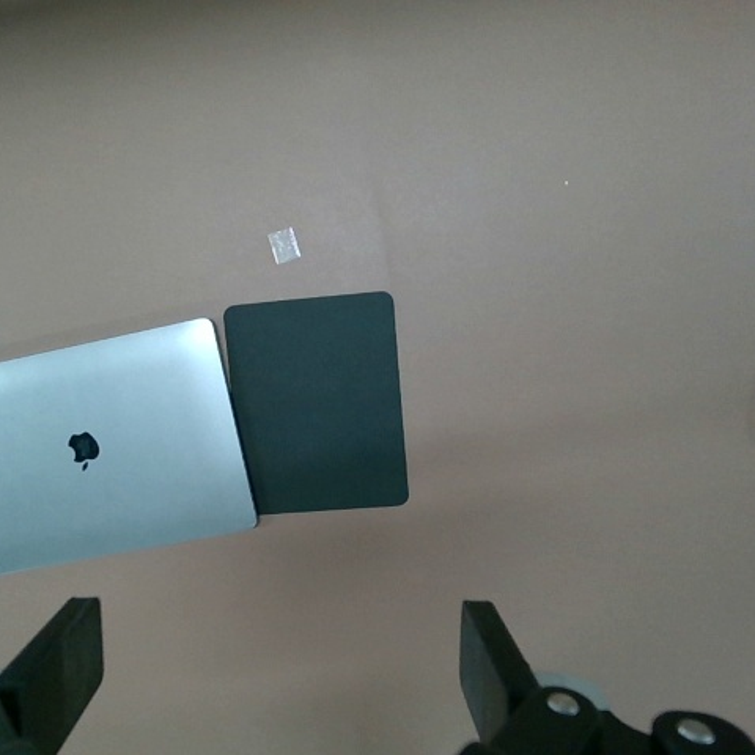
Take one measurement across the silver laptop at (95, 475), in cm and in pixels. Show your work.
True size ~ 20.6 cm
Edge pixels: (67, 347), (112, 552)
Size in the image = sqrt((112 - 67)**2 + (552 - 347)**2) = 210 px
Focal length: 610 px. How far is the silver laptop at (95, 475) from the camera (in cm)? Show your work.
Depth = focal length * true size / size in the image = 610 * 20.6 / 210 = 59.8 cm
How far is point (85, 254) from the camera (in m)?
0.59
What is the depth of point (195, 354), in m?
0.58
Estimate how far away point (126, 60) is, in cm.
56.5
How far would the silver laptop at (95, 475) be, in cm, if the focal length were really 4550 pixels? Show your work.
Depth = focal length * true size / size in the image = 4550 * 20.6 / 210 = 446.3 cm
